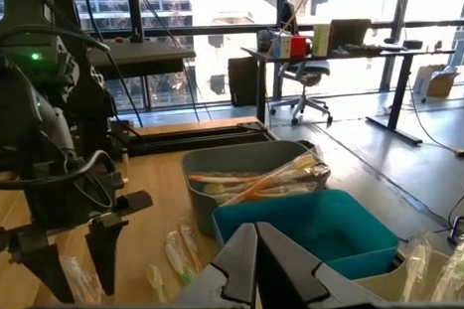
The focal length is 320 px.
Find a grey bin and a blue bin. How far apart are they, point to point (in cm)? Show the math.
Grey bin: pixel (260, 157), depth: about 54.4 cm
Blue bin: pixel (323, 218), depth: about 44.2 cm
Gap in the image plane: about 11.7 cm
Depth gap = 54.4 - 44.2 = 10.2 cm
Distance = sqrt(gap in the image plane^2 + depth gap^2) = sqrt(11.7^2 + 10.2^2) = 15.5 cm
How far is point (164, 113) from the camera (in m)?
3.62
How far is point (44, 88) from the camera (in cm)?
30.8
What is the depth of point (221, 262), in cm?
7.4
